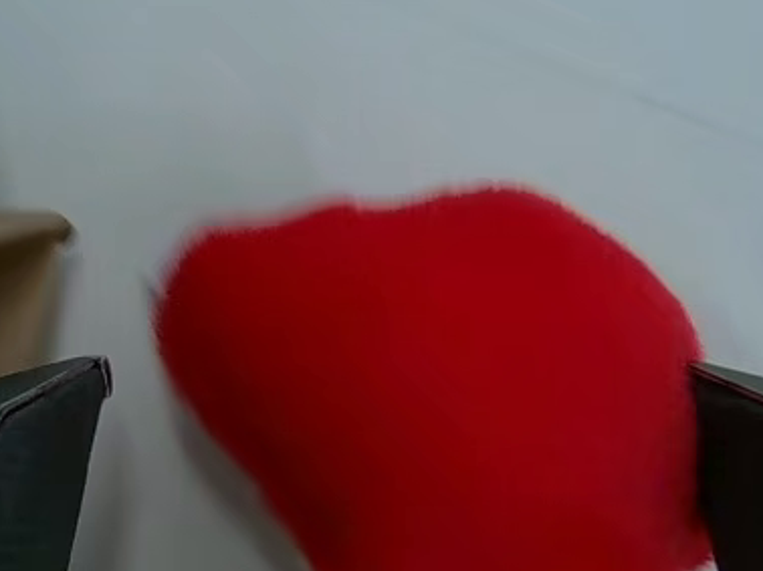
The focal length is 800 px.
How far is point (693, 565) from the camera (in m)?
0.090
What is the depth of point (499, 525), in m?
0.084
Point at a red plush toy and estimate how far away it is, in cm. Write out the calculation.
Pixel: (443, 406)
Endpoints: (212, 437), (694, 414)
Span in the image = √((694 - 212)² + (437 - 414)²) = 483 px
Actual span ≈ 5.8 cm
Distance = focal length × actual span / span in the image = 800 × 5.8 / 483 = 9.6 cm
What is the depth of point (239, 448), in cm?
10.0
